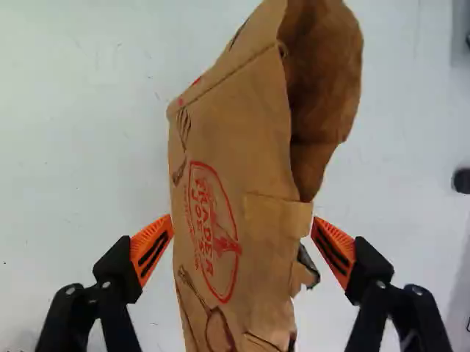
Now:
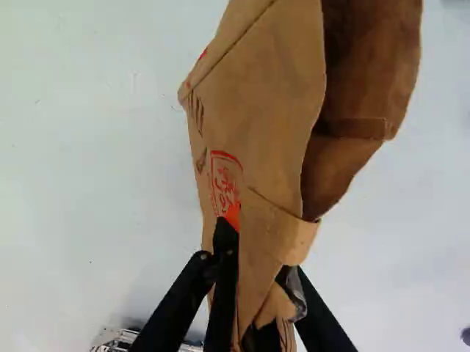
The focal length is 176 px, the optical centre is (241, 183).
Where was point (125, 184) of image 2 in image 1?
[72, 174]
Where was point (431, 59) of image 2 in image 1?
[429, 117]
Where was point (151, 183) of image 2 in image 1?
[107, 180]
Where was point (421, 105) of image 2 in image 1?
[412, 159]
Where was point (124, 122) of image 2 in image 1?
[89, 97]
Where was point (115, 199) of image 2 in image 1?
[54, 190]
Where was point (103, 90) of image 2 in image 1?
[71, 52]
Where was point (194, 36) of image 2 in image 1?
[201, 22]
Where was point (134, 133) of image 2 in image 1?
[98, 114]
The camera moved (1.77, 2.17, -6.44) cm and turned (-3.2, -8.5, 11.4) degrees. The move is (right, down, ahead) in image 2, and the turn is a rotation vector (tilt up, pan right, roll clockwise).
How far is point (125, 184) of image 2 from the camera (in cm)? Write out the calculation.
In image 1: (72, 174)
Lens distortion: small
Corrected for the turn = (72, 174) rotated by (3.2, 8.5, -11.4) degrees = (117, 193)
Parallax in y = 193 - 184 = 9 px, too small to triangulate
Depth by eye ≈ 47.2 cm
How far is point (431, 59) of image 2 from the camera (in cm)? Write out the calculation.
In image 1: (429, 117)
Lens distortion: too large to triangulate
Depth by eye ≈ 39.9 cm
